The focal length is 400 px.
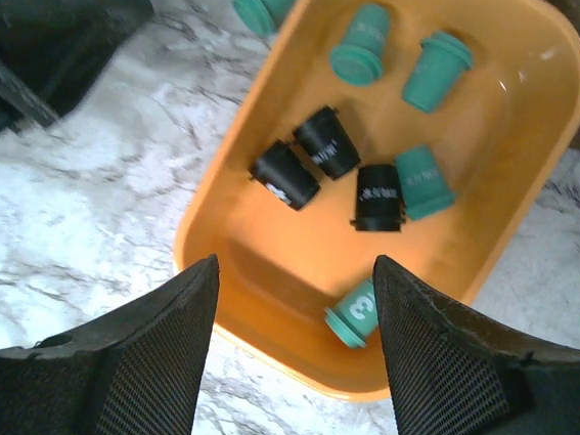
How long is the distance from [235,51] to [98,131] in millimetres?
119

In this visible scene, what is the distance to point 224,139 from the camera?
227 millimetres

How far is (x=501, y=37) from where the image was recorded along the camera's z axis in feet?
0.776

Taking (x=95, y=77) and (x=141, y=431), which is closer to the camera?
(x=141, y=431)

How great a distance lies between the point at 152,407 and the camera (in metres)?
0.085

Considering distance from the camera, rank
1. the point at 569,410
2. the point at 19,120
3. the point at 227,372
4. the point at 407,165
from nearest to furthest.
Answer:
the point at 569,410 → the point at 19,120 → the point at 407,165 → the point at 227,372

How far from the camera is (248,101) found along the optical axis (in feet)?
0.735

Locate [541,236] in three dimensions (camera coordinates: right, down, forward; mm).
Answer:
(176, 14, 273)

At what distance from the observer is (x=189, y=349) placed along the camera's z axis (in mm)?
112

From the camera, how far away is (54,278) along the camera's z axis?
0.316 meters

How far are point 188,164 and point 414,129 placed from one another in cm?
16.4

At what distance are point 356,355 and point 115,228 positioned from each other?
0.200 m

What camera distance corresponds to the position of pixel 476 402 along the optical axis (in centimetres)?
6.5

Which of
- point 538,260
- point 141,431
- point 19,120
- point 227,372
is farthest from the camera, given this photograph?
point 227,372

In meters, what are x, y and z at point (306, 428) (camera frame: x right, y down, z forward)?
(0.012, 0.159, 0.300)

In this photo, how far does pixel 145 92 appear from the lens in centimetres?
29.9

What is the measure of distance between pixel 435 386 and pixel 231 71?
0.261 m

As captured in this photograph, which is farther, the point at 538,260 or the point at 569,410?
the point at 538,260

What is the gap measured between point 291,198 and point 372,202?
53 mm

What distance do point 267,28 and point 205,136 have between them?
0.284 feet

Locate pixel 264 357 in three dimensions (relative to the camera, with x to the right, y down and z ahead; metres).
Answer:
(-0.015, 0.081, 0.231)

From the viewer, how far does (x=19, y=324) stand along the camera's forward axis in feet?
1.057

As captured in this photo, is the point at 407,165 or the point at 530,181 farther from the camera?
the point at 407,165
